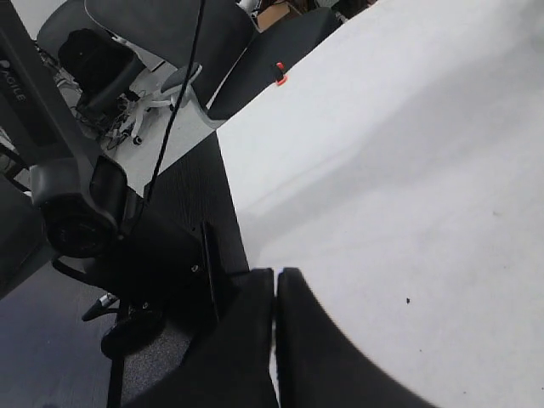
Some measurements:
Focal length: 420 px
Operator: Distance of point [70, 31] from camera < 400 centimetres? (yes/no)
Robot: yes
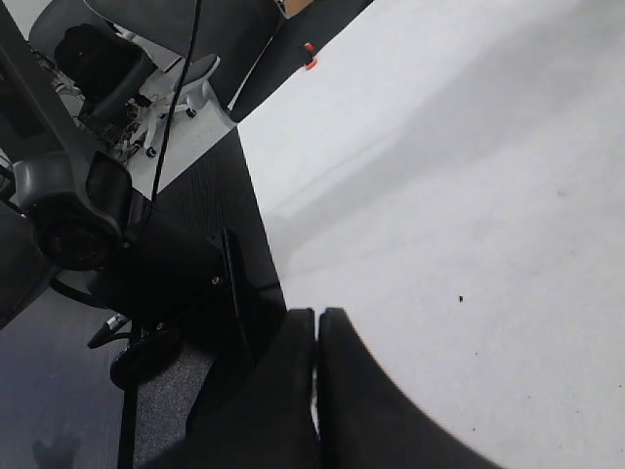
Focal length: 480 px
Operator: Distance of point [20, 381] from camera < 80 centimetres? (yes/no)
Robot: yes
